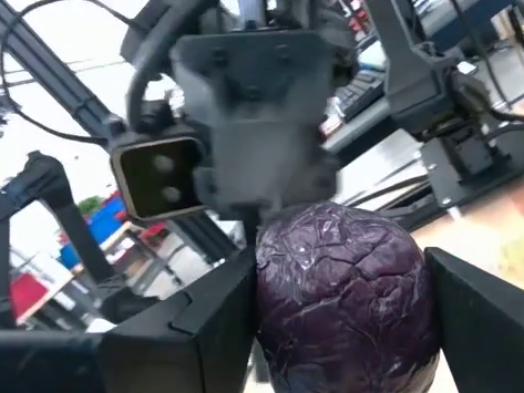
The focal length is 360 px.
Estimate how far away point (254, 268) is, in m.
0.09
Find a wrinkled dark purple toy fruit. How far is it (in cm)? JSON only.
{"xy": [340, 288], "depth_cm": 7.7}
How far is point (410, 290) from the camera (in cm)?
8.2
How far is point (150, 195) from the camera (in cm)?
18.6
